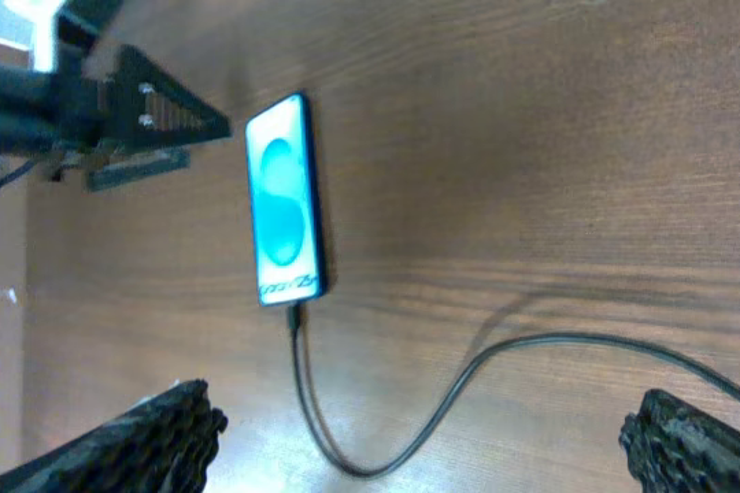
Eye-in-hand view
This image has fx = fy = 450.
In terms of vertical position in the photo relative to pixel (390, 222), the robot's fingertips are further down.
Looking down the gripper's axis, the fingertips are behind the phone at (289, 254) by 9.2 in.
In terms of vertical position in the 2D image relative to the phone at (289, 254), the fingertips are further down.
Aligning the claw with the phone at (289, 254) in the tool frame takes 4.2 in to the left and 3.0 in down.
